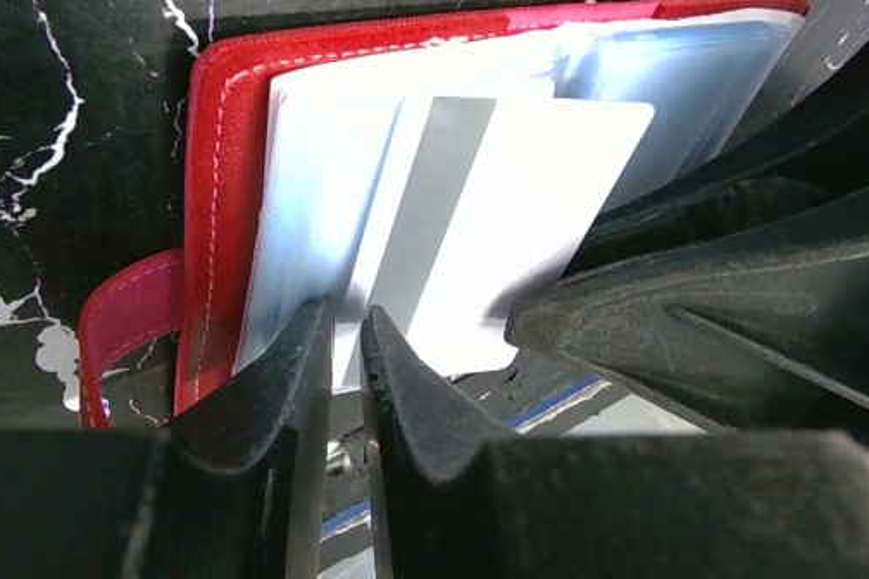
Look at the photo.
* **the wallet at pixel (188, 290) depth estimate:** 11.9 centimeters.
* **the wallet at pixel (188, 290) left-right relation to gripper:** Left.
